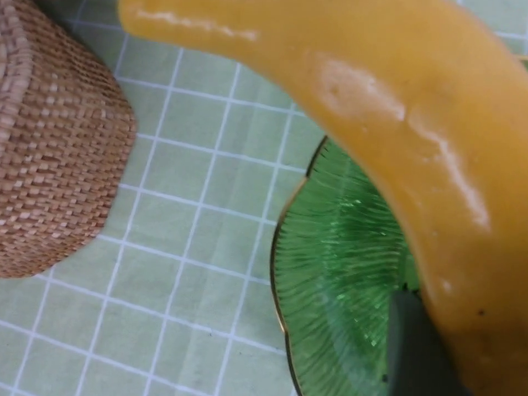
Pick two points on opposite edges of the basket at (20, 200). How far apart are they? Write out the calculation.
Physical size ≈ 17.1 cm
Edges: (6, 277), (59, 27)
Size in the image = √((59 - 6)² + (277 - 27)²) = 256 px
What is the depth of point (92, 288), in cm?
36.4
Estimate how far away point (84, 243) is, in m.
0.36
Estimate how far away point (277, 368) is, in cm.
32.3
